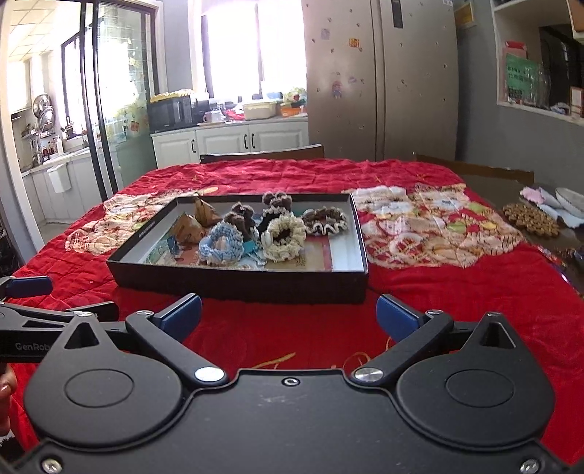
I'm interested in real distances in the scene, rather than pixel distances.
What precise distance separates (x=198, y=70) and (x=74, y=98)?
6.619 feet

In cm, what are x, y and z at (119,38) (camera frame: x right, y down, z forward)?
(-145.3, -162.7, 154.0)

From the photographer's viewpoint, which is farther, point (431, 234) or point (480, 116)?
point (480, 116)

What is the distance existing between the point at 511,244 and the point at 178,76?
2698 millimetres

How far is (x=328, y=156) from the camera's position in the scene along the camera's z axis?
1540mm

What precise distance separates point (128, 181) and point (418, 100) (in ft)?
7.286

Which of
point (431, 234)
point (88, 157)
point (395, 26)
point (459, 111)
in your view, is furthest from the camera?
point (88, 157)

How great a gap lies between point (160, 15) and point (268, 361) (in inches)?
115.51

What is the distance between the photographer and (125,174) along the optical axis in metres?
1.950

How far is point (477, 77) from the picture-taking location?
3.468ft

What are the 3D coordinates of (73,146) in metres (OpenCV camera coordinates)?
(-2.807, -1.070, 2.572)

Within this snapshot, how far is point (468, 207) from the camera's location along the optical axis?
0.448 m

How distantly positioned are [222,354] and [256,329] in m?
0.043

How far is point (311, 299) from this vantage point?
27.1cm

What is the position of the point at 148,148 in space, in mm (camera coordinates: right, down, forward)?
(-1297, -738, 2182)

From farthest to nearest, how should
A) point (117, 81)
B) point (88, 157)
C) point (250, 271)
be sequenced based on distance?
point (88, 157)
point (117, 81)
point (250, 271)

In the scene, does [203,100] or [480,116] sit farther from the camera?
[203,100]

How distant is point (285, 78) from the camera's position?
6.829 ft

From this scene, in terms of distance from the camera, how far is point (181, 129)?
195.7 centimetres

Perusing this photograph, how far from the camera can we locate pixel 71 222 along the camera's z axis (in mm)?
2445

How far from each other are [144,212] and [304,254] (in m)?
0.386

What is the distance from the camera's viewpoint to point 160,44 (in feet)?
6.314

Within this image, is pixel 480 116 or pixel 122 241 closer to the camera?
pixel 122 241
